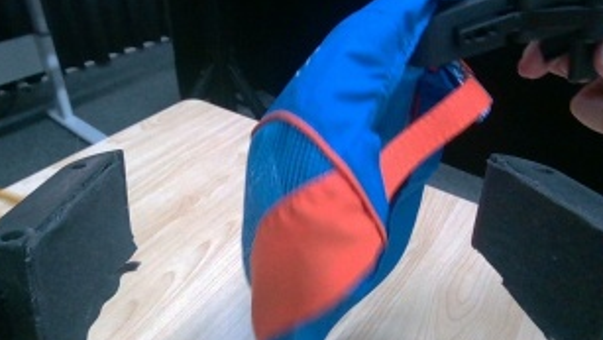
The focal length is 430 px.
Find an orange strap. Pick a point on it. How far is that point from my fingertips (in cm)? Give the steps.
Where the fingertips would meet: pixel (299, 190), depth ≈ 11.4 cm
Orange strap: pixel (460, 107), depth ≈ 17.6 cm
Ahead = object depth − fingertip depth = 17.6 − 11.4 = 6.2 cm
Right of the fingertips ≈ 7.2 cm
Down from the fingertips ≈ -3.0 cm
Total distance = √(ahead² + right² + down²) = √(6.2² + 7.2² + (-3.0)²) = 10.0 cm
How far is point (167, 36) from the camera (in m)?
2.652
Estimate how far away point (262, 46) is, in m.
1.618
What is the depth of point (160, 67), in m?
2.341
